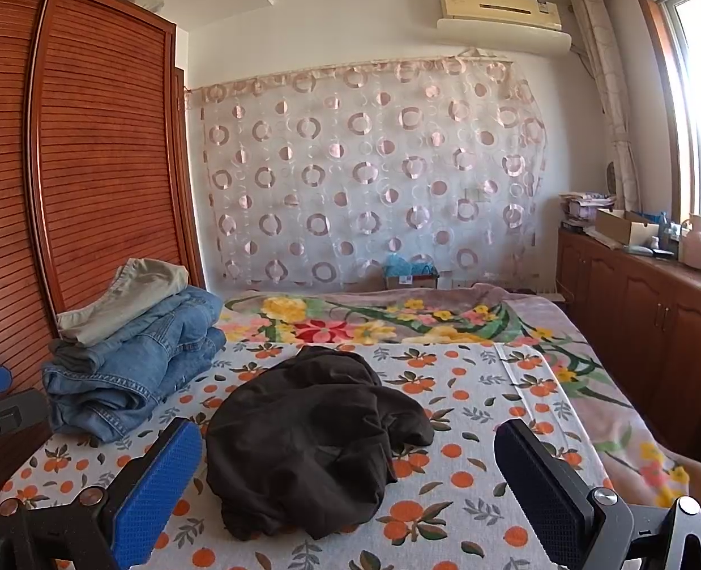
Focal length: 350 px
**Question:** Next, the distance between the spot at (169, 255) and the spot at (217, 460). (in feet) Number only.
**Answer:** 4.0

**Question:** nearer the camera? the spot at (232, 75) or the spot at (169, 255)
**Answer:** spot at (169, 255)

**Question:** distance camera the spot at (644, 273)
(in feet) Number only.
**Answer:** 3.6

